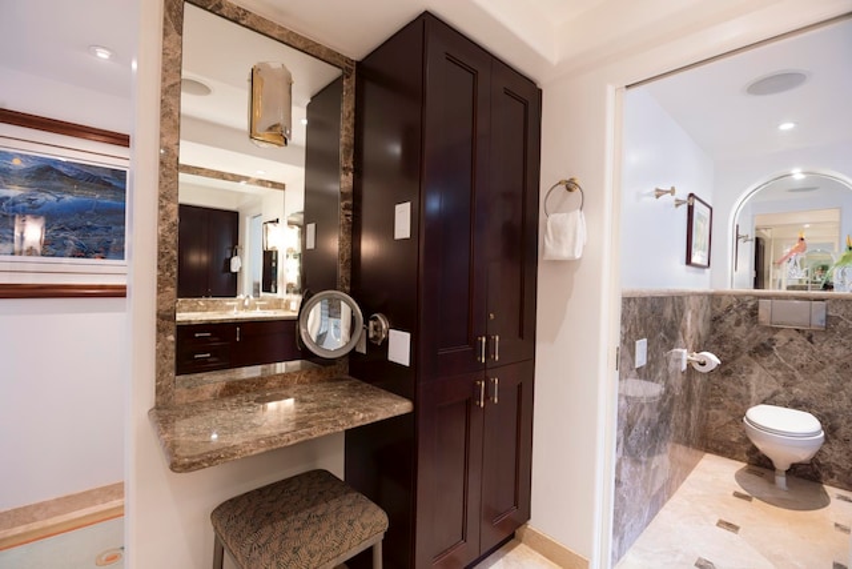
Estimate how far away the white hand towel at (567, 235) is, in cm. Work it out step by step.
Edge pixels: (564, 212), (564, 260)
Actual size ≈ 21.8 cm
Size in the image = 260 − 212 = 48 px
Focal length ≈ 370 px
Depth = focal length × actual size ÷ size in the image = 370 × 21.8 ÷ 48 = 168.0 cm
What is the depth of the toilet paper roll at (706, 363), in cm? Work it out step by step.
Edge pixels: (691, 361), (721, 361)
Actual size ≈ 19.4 cm
Size in the image = 721 − 691 = 30 px
Depth = focal length × actual size ÷ size in the image = 370 × 19.4 ÷ 30 = 239.3 cm
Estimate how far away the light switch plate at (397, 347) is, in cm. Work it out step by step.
Edge pixels: (400, 330), (398, 364)
Actual size ≈ 13.4 cm
Size in the image = √((400 − 398)² + (364 − 330)²) = 34 px
Depth = focal length × actual size ÷ size in the image = 370 × 13.4 ÷ 34 = 145.8 cm
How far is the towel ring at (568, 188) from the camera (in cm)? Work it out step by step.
Edge pixels: (543, 198), (584, 198)
Actual size ≈ 19.1 cm
Size in the image = 584 − 543 = 41 px
Depth = focal length × actual size ÷ size in the image = 370 × 19.1 ÷ 41 = 172.4 cm
